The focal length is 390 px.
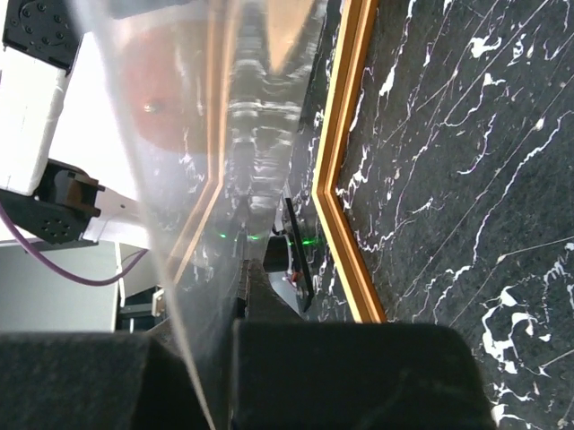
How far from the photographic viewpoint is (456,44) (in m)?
0.216

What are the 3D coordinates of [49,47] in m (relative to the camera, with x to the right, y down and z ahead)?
(-0.212, -0.151, 0.333)

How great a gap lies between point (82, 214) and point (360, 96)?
36.6cm

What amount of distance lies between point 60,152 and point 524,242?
837mm

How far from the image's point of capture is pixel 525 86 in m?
0.174

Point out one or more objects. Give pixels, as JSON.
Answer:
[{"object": "pane", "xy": [239, 107]}]

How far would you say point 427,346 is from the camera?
0.033 m

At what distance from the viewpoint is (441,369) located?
0.032 m

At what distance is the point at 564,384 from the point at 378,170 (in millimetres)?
197

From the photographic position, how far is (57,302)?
9.502 ft

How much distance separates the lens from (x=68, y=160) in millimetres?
789

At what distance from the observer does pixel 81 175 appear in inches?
19.62

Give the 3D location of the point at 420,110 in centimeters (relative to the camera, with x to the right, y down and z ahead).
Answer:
(8.5, -6.7, 25.7)

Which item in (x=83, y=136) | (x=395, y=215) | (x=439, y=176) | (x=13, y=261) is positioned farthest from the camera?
(x=13, y=261)

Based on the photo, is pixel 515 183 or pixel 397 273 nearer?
pixel 515 183

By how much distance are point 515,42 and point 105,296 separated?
10.575 feet

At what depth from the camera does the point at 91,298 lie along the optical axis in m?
2.919

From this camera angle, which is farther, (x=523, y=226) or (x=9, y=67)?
(x=9, y=67)
